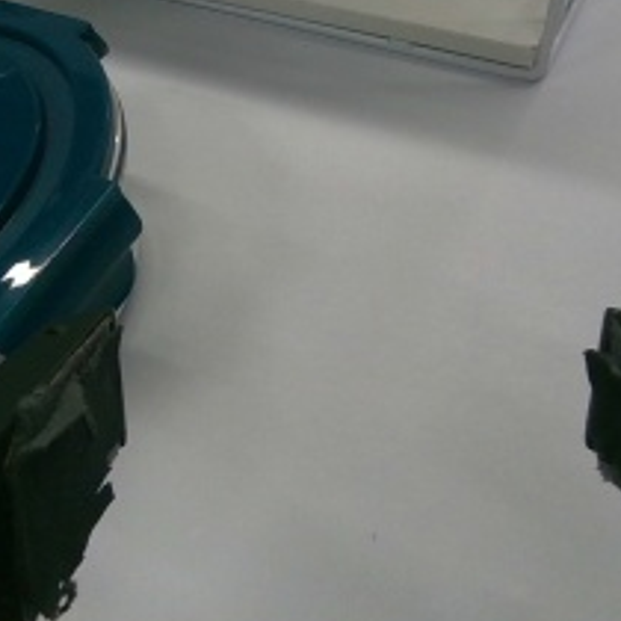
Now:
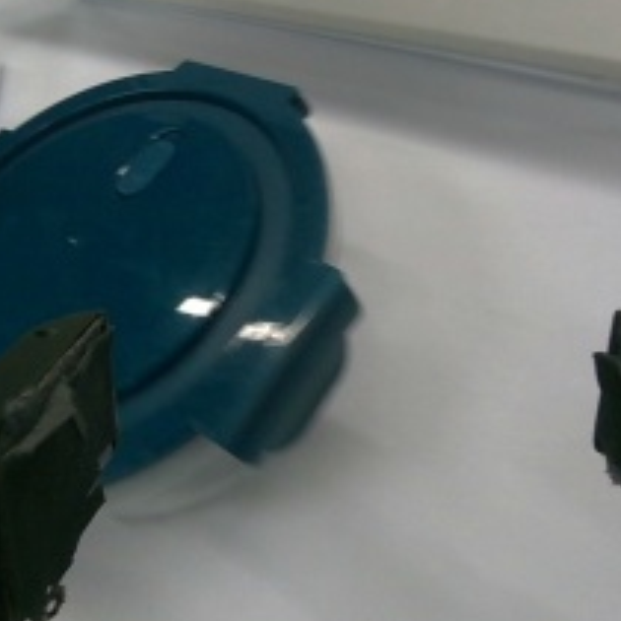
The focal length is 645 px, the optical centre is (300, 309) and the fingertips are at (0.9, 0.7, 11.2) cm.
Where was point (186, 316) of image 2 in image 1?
out of view
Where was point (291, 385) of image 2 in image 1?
[73, 291]
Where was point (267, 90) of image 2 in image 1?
[61, 24]
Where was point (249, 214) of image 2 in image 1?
[33, 136]
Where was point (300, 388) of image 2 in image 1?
[83, 295]
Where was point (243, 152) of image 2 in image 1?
[31, 79]
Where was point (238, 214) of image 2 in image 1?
[21, 137]
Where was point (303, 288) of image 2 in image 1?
[80, 201]
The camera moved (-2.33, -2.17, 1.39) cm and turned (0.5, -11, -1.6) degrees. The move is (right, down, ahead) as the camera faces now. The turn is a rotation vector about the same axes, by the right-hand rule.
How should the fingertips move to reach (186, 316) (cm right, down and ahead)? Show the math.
Same point in image 1: out of view, so can't triangulate
Depth ≈ 15.8 cm
Right of the camera = (x − centre x) × depth / focal length = (186 − 300) × 15.8 / 645 = -2.8 cm
Down from the camera = (y − centre y) × depth / focal length = (316 − 309) × 15.8 / 645 = 0.2 cm
From the fingertips = (right, down, depth) − fingertips = (-2.8, 0.2, 15.8) − (0.9, 0.7, 11.2) = (-3.7, -0.5, 4.6) cm
Between the fingers? no
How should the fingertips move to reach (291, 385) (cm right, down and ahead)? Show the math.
Same point in image 1: (73, 291)
Lens distortion: small
With the camera's turn undone = (73, 291) rotated by (-0.5, 11, 1.6) degrees = (205, 293)
Disparity in y = 293 − 385 = -92 px
Pixels from centre = 293 − 309 = -16 px
Depth = (focal length × move down − pixels from centre × move ahead) / disparity = (645 × (-2.17) − (-16) × 1.39) / (-92) = (-1399.65 − (-22.24)) / (-92) = -1377.41 / (-92) = 15.0 cm
Right of the camera = (x − centre x) × depth / focal length = (291 − 300) × 15.0 / 645 = -0.2 cm
Down from the camera = (y − centre y) × depth / focal length = (385 − 309) × 15.0 / 645 = 1.8 cm
From the fingertips = (right, down, depth) − fingertips = (-0.2, 1.8, 15.0) − (0.9, 0.7, 11.2) = (-1.1, 1.1, 3.8) cm
Between the fingers? no
